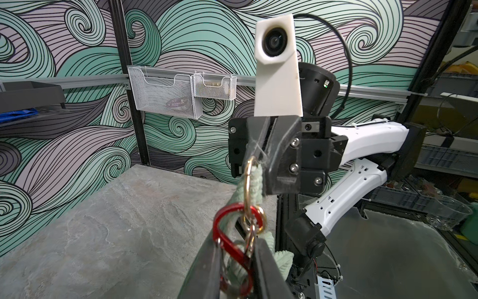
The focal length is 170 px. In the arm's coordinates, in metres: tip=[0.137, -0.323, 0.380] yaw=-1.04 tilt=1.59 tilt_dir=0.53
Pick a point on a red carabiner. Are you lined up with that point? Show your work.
Red carabiner: at (227, 233)
Where the gripper would land if lowered straight down: (236, 247)
Error right in the image ≈ -0.005 m
Error up in the image ≈ -0.001 m
Image right, in the arm's axes = (cos(yaw), sin(yaw)) = (cos(-1.04), sin(-1.04)) = (0.506, -0.862)
Image up, in the arm's axes = (-sin(yaw), cos(yaw)) = (0.862, 0.506)
Move = error right · image right + error up · image up = -0.005 · (0.506, -0.862) + (-0.001) · (0.862, 0.506) = (-0.003, 0.004) m
New position = tip + move = (0.137, -0.323) + (-0.003, 0.004) = (0.134, -0.319) m
Distance to move = √((-0.003)² + 0.004²) = 0.005 m
Lined up (within 0.02 m)? 0.005 < 0.02, so yes
